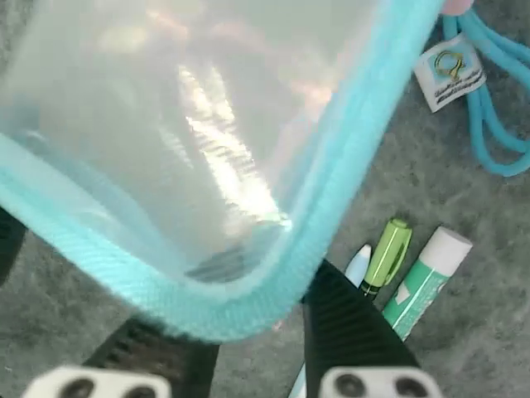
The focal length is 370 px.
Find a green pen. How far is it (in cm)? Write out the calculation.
Position in the image: (387, 255)
Edge pixels: (373, 253), (399, 265)
Size in the image = sqrt((399 - 373)^2 + (265 - 253)^2) = 29 px
Actual size ≈ 1.6 cm
Distance = focal length * actual size / size in the image = 370 * 1.6 / 29 = 20.4 cm
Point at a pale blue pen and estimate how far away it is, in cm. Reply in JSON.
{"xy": [357, 265], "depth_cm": 21.9}
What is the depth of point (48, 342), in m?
0.249
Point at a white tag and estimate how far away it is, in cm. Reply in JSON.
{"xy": [450, 73], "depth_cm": 18.8}
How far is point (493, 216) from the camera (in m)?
0.213
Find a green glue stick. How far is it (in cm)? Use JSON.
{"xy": [426, 282], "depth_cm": 21.4}
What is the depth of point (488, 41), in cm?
17.8
